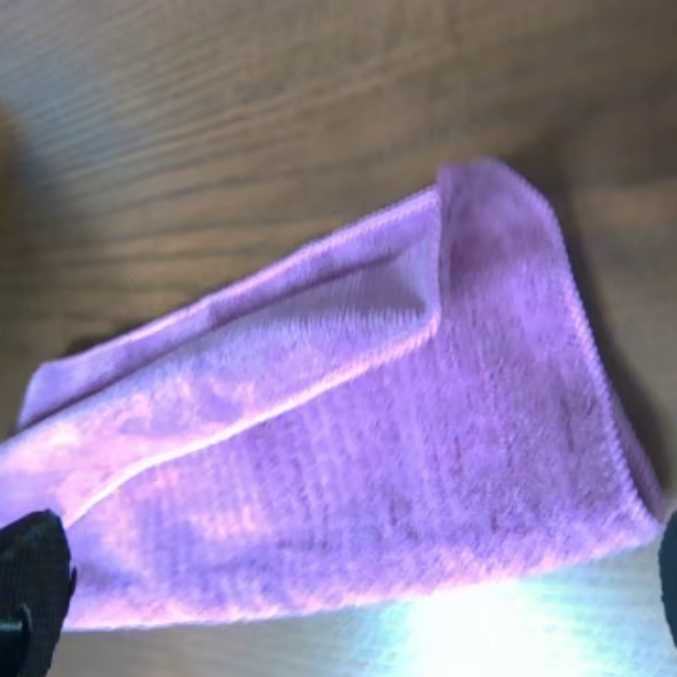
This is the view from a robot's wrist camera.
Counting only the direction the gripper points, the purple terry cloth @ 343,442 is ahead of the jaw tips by 11.8 centimeters.
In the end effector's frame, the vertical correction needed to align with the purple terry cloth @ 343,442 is 5.9 centimeters down.
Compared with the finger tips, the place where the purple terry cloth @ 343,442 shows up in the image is higher.
